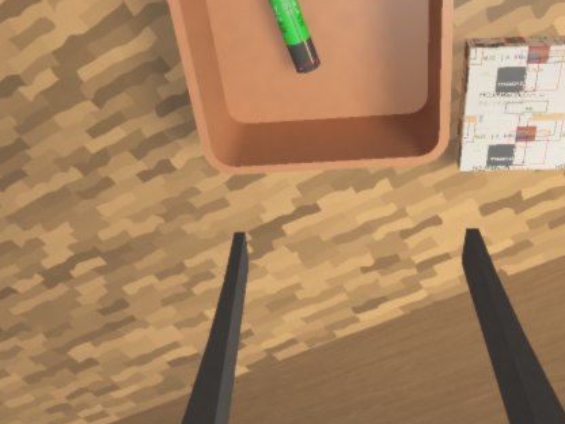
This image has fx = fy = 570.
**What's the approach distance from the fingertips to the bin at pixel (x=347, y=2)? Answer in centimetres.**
31.9 cm.

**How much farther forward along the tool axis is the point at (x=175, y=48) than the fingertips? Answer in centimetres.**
32.7 cm.

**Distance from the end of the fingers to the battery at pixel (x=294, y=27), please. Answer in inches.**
12.0 in.

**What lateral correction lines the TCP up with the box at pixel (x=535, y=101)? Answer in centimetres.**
Right: 17.1 cm.

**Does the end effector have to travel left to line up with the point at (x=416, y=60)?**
No.

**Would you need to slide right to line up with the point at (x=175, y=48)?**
No.

